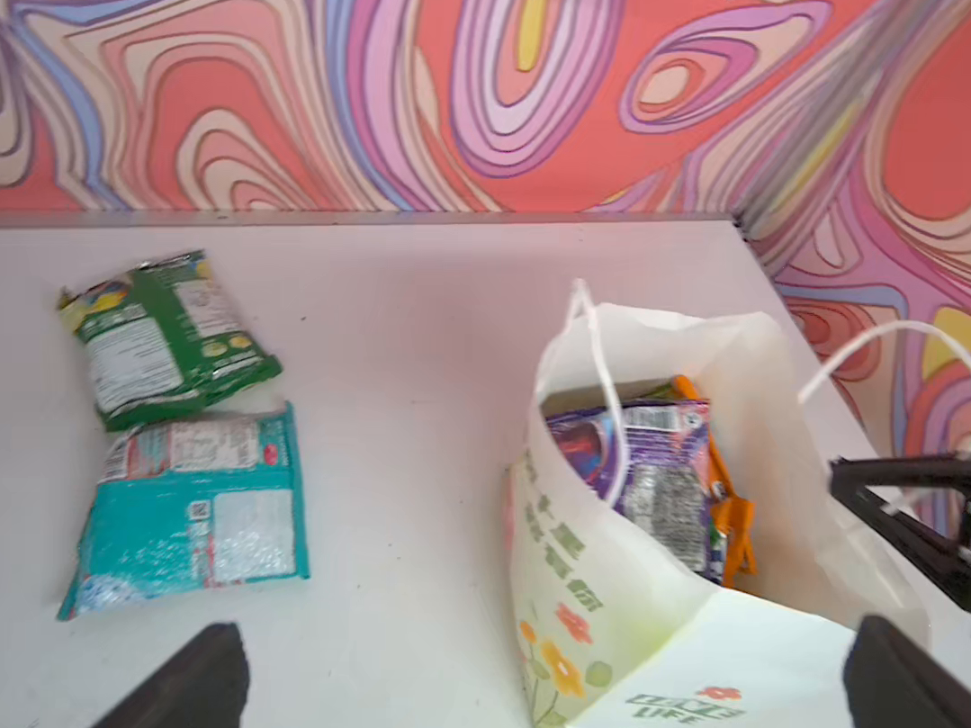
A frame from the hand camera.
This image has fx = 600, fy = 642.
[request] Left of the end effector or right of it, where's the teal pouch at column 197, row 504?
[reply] left
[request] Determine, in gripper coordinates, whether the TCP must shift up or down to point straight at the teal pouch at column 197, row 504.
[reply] down
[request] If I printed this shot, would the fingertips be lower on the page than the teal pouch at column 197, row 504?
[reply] yes
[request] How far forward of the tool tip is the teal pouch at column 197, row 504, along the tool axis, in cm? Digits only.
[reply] 26.5
